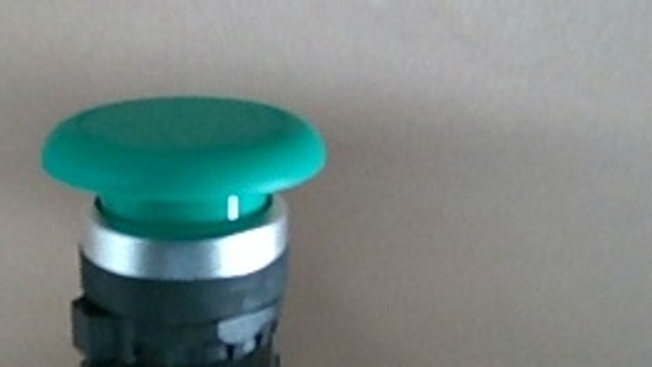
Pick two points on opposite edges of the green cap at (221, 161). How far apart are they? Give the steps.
Physical size ~ 3.9 cm
Edge pixels: (43, 161), (326, 161)
Size in the image = 326 - 43 = 283 px
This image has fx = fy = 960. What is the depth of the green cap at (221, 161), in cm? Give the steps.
Depth = focal length * physical size / size in the image = 960 * 3.9 / 283 = 13.2 cm
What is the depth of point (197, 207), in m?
0.127
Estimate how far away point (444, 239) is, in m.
0.241
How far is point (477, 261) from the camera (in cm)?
24.1
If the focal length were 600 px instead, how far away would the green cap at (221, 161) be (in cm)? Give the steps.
Depth = focal length * physical size / size in the image = 600 * 3.9 / 283 = 8.3 cm
